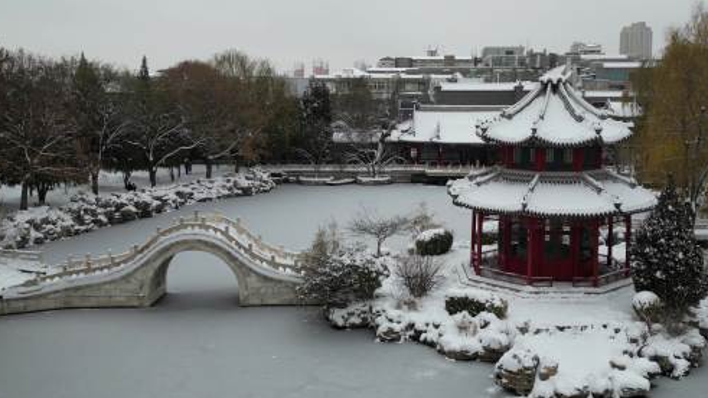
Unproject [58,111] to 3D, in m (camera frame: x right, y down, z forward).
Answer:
(-15.68, -4.66, 37.35)

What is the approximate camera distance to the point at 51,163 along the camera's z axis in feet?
123

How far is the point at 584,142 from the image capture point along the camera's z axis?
2063cm

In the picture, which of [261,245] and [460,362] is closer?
[460,362]

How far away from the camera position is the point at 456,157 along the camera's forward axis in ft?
184

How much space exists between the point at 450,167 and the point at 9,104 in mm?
30372

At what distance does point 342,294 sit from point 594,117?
10.4 meters

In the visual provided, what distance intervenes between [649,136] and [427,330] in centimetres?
1792

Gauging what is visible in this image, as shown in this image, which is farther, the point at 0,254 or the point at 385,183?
the point at 385,183

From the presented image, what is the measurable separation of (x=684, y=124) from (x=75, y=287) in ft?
80.8

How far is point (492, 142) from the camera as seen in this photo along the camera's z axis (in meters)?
22.5

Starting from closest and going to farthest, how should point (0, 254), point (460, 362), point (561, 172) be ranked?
point (460, 362) → point (561, 172) → point (0, 254)

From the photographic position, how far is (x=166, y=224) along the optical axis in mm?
36313

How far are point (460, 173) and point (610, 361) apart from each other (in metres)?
36.0

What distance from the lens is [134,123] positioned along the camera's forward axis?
4425cm

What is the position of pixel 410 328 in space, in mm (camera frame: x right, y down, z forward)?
(1657, 3777, 19833)

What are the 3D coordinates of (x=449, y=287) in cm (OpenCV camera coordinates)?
(311, 290, 2199)

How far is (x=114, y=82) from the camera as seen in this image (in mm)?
62033

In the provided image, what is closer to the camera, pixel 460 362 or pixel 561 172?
pixel 460 362

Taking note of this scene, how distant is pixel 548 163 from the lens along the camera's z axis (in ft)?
71.8

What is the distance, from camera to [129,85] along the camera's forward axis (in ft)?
178

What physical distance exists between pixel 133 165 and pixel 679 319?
37768 millimetres

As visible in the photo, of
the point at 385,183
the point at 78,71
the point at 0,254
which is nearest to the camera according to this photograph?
the point at 0,254
